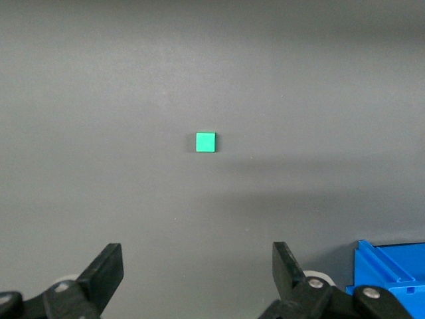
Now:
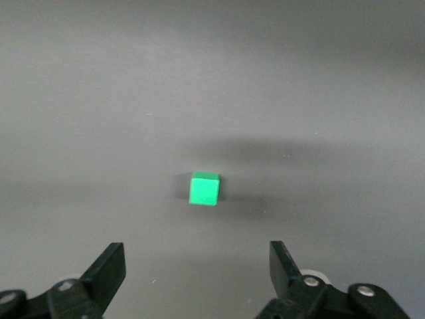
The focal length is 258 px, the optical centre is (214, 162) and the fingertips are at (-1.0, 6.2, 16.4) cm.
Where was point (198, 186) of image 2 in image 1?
[201, 138]
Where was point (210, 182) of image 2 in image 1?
[209, 135]
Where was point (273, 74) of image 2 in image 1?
[247, 58]
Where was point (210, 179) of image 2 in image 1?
[209, 133]
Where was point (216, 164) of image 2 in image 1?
[213, 124]
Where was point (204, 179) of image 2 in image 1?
[205, 133]
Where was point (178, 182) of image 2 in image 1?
[187, 139]
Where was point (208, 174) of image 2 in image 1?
[207, 131]
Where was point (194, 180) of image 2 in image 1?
[198, 134]
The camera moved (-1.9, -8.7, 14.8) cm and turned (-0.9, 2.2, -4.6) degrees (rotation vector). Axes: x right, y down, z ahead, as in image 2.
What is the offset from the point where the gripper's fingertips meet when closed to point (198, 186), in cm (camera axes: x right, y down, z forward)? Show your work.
Same point in image 1: (201, 138)
Lens distortion: small
Without the rotation = (201, 138) rotated by (0.9, -2.2, 4.6) degrees = (193, 132)
Disparity in y = 132 - 186 = -54 px
Pixels from centre = 132 - 162 = -30 px
Depth = (focal length × move down - pixels from centre × move ahead) / disparity = (258 × (-8.7) - (-30) × 14.8) / (-54) = (-2244.6 - (-444)) / (-54) = -1800.6 / (-54) = 33.3 cm
Right of the camera = (x - centre x) × depth / focal length = (198 - 214) × 33.3 / 258 = -2.1 cm
Down from the camera = (y - centre y) × depth / focal length = (186 - 162) × 33.3 / 258 = 3.1 cm
From the fingertips = (right, down, depth) - fingertips = (-2.1, 3.1, 33.3) - (-1.0, 6.2, 16.4) = (-1.1, -3.1, 16.9) cm
Between the fingers? no
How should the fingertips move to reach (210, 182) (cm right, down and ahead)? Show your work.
Same point in image 1: (209, 135)
Lens distortion: small
Without the rotation = (209, 135) rotated by (0.9, -2.2, 4.6) degrees = (201, 130)
Disparity in y = 130 - 182 = -52 px
Pixels from centre = 130 - 162 = -32 px
Depth = (focal length × move down - pixels from centre × move ahead) / disparity = (258 × (-8.7) - (-32) × 14.8) / (-52) = (-2244.6 - (-473.6)) / (-52) = -1771 / (-52) = 34.1 cm
Right of the camera = (x - centre x) × depth / focal length = (210 - 214) × 34.1 / 258 = -0.5 cm
Down from the camera = (y - centre y) × depth / focal length = (182 - 162) × 34.1 / 258 = 2.6 cm
From the fingertips = (right, down, depth) - fingertips = (-0.5, 2.6, 34.1) - (-1.0, 6.2, 16.4) = (0.5, -3.6, 17.7) cm
Between the fingers? no
